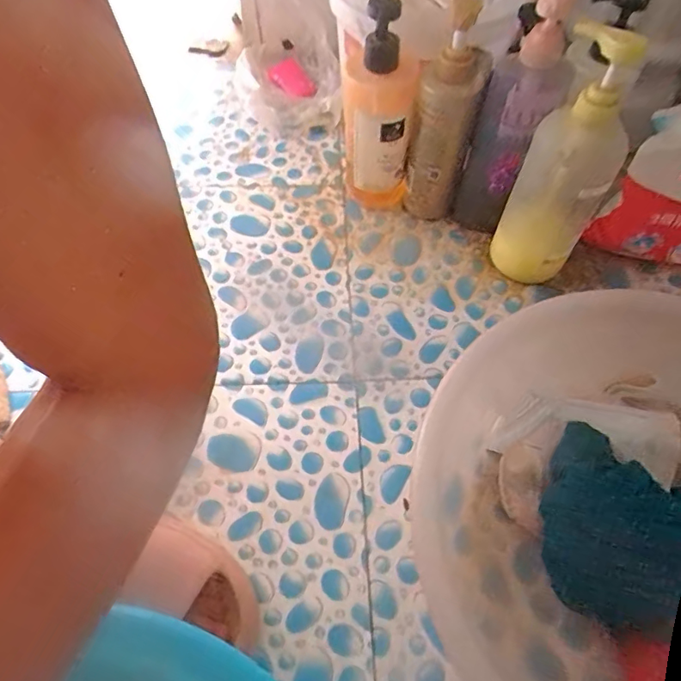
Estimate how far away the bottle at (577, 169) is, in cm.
49.8
